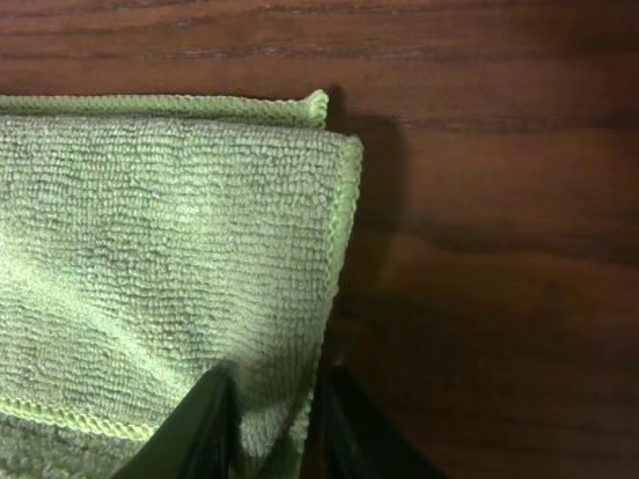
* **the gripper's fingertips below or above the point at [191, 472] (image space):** Above
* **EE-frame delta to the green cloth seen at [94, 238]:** Left by 4.2 cm, then up by 2.8 cm, then forward by 2.5 cm
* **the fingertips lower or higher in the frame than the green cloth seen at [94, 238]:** Lower
